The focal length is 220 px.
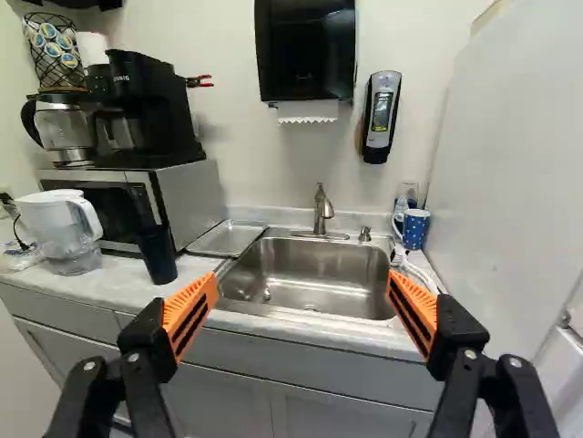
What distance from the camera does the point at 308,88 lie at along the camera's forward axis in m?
0.663

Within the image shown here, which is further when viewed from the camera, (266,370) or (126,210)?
(126,210)

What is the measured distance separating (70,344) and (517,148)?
1397mm

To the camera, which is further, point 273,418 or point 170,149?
point 170,149

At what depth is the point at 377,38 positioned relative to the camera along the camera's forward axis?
726 millimetres

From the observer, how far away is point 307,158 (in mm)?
960

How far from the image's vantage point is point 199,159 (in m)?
0.910

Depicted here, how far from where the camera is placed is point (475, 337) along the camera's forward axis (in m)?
0.108

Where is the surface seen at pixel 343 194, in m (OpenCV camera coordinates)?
(0.202, -0.152, 0.991)

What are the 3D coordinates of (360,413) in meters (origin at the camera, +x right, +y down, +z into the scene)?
(0.161, 0.490, 0.570)

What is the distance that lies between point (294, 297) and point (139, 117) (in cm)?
87.8

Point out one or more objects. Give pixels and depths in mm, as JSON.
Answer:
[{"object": "dark cup", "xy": [158, 255], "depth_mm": 631}, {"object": "sink", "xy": [306, 273], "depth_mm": 977}, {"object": "spotted mug", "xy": [415, 230], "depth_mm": 802}, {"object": "bench", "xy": [105, 282], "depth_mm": 682}, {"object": "faucet", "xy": [323, 213], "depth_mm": 899}, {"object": "flat tray", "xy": [224, 240], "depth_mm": 936}]

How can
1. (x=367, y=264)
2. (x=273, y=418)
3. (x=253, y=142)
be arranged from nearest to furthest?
(x=273, y=418) → (x=367, y=264) → (x=253, y=142)

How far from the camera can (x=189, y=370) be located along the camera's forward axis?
65.1cm

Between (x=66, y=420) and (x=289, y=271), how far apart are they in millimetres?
926

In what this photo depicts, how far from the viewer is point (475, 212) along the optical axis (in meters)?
0.517

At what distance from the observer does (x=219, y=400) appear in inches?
27.22

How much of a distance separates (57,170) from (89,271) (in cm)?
35.8
